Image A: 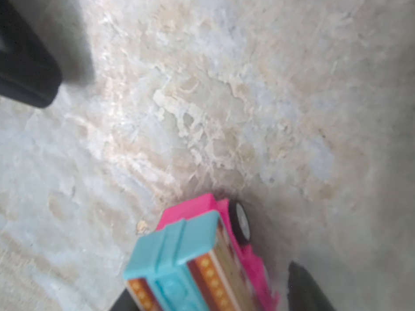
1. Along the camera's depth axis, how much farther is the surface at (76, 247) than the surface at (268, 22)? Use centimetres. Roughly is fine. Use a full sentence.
Depth-wise, the surface at (76, 247) exceeds the surface at (268, 22) by 4 cm.
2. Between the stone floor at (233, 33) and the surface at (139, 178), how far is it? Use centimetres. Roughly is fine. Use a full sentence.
The vector from the surface at (139, 178) to the stone floor at (233, 33) has a length of 5 cm.
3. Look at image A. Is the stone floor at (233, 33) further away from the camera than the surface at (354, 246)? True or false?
False.
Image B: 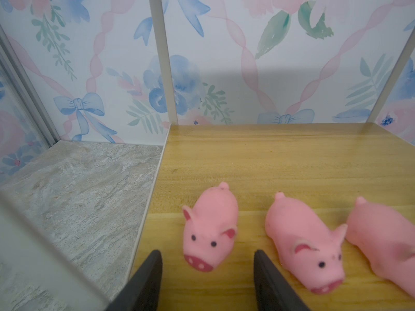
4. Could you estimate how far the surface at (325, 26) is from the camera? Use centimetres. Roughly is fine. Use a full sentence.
Judging by eye, the surface at (325, 26) is 36 cm from the camera.
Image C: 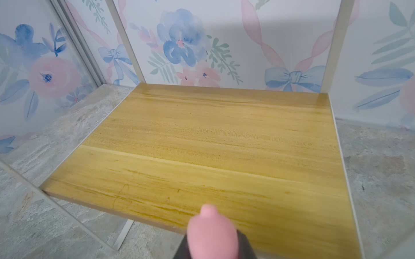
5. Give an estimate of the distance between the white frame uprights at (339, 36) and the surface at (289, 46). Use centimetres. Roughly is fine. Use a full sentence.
The distance from the white frame uprights at (339, 36) to the surface at (289, 46) is 23 cm.
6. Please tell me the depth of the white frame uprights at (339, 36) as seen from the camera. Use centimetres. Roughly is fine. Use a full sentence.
The estimated depth of the white frame uprights at (339, 36) from the camera is 21 cm.
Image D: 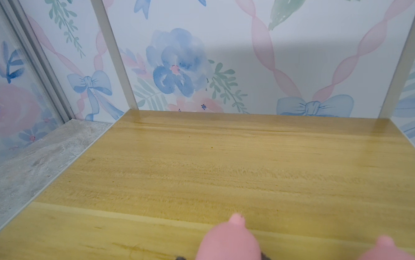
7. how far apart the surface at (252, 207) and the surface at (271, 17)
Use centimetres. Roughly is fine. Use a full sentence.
Between the surface at (252, 207) and the surface at (271, 17), the distance is 35 cm.
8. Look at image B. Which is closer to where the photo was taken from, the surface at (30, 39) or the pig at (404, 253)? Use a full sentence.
Comparing the surface at (30, 39) and the pig at (404, 253), the smaller distance from the camera belongs to the pig at (404, 253).
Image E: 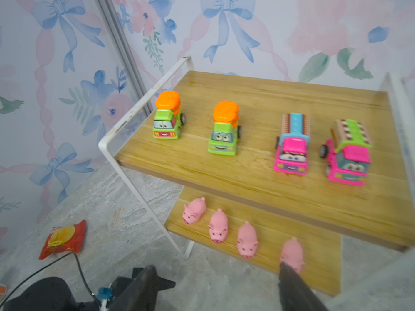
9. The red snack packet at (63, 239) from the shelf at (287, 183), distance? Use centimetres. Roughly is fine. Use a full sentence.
From the red snack packet at (63, 239) to the shelf at (287, 183) it is 58 cm.
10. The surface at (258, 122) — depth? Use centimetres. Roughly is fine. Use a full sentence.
From the viewpoint of this photo, the surface at (258, 122) is 24 cm away.
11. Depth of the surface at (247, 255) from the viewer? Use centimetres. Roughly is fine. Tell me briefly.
The depth of the surface at (247, 255) is 29 cm.
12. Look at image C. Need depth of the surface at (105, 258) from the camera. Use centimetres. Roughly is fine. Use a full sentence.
The distance between the lens and the surface at (105, 258) is 30 cm.
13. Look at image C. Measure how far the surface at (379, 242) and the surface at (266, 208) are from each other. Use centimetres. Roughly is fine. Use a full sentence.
From the surface at (379, 242) to the surface at (266, 208) it is 24 cm.
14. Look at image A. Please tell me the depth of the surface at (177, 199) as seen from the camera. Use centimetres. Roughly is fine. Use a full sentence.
Looking through the camera, the surface at (177, 199) is about 11 cm away.
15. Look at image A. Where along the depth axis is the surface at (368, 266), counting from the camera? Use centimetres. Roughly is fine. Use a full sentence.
Seen from the camera, the surface at (368, 266) lies at a depth of 11 cm.
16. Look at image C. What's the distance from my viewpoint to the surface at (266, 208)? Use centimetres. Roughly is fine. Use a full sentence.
The camera is separated from the surface at (266, 208) by 15 cm.
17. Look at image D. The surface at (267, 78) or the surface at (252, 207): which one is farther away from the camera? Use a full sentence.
Of the pair the surface at (267, 78) and the surface at (252, 207), the one farther out is the surface at (267, 78).
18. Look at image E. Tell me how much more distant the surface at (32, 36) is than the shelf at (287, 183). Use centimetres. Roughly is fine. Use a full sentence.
The additional distance from the camera to the surface at (32, 36), beyond the shelf at (287, 183), is 35 cm.
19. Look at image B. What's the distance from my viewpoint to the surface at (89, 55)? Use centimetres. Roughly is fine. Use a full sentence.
The range from the camera to the surface at (89, 55) is 42 cm.
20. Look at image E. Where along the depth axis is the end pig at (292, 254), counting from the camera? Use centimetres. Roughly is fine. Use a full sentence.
The depth at the end pig at (292, 254) is 27 cm.
